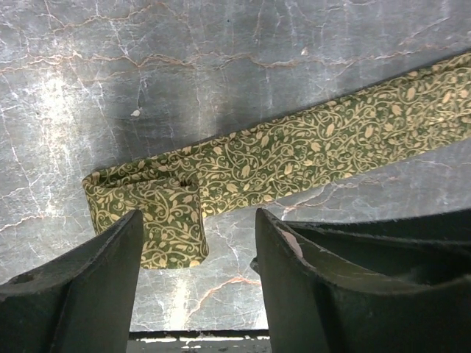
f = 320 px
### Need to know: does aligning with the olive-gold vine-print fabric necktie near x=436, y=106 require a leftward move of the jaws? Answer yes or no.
No.

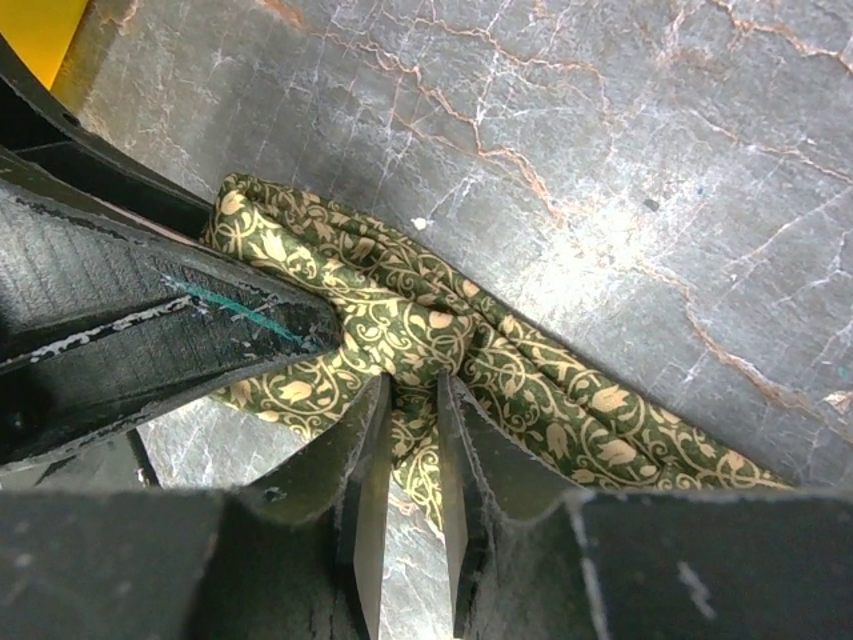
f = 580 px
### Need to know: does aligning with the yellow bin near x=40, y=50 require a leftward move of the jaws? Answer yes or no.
Yes.

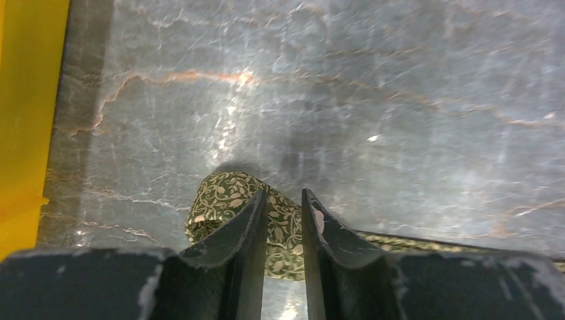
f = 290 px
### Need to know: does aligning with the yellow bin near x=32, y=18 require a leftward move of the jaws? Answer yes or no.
Yes.

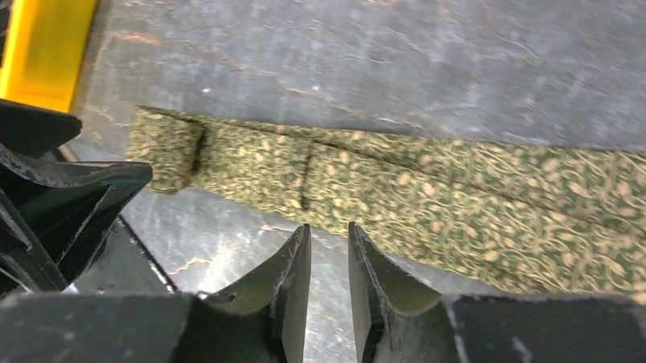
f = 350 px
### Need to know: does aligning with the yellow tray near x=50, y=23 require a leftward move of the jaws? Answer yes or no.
Yes.

